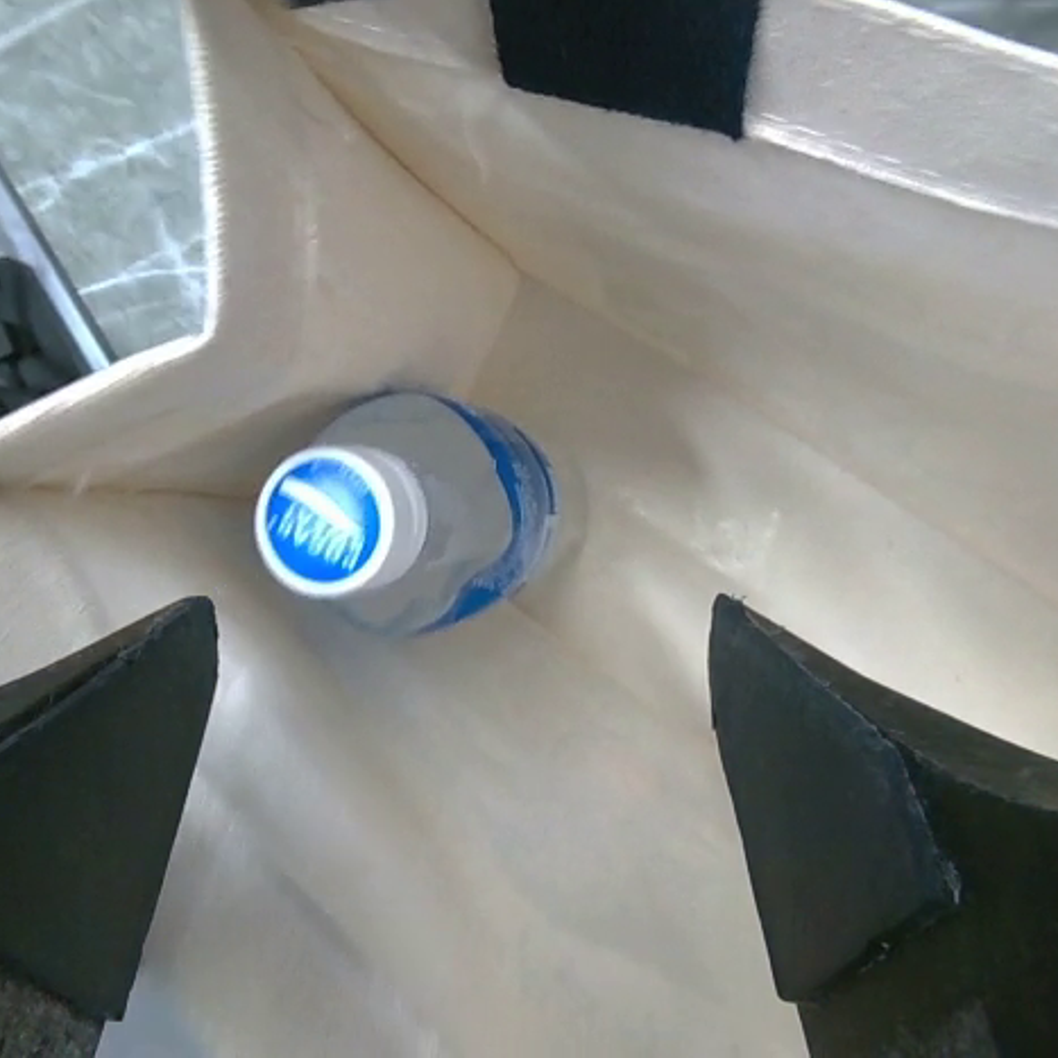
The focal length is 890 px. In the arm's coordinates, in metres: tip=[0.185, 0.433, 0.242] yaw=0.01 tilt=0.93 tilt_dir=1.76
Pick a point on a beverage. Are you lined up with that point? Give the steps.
Beverage: at (404, 519)
Where the gripper would land, going straight down: (608, 569)
Gap right in the picture ≈ -0.019 m
Gap up in the picture ≈ 0.017 m
Picture right, in the arm's axes = (cos(yaw), sin(yaw)) = (cos(0.01), sin(0.01)) = (1.000, 0.010)
Picture up, in the arm's axes = (-sin(yaw), cos(yaw)) = (-0.010, 1.000)
Move = gap right · picture right + gap up · picture up = -0.019 · (1.000, 0.010) + 0.017 · (-0.010, 1.000) = (-0.019, 0.017) m
Goal = tip + move = (0.185, 0.433) + (-0.019, 0.017) = (0.166, 0.450) m
Length of the move = √((-0.019)² + 0.017²) = 0.025 m
Lined up (within 0.02 m)? 0.025 ≥ 0.02, so no
